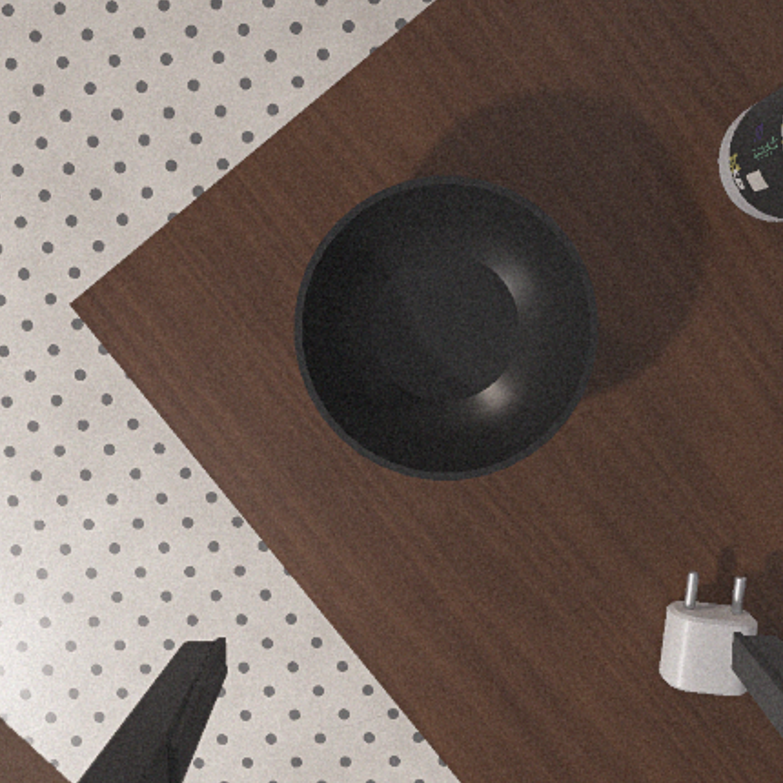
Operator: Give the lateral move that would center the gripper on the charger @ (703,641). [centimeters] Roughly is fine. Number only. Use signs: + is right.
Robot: +11
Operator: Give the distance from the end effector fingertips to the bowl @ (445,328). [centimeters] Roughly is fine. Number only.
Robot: 28
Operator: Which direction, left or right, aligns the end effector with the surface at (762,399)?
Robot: right
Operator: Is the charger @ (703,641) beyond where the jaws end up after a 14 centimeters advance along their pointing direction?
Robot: yes
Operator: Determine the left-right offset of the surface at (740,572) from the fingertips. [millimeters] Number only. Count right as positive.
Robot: +128
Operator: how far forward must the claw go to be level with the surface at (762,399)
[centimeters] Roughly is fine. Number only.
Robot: 27
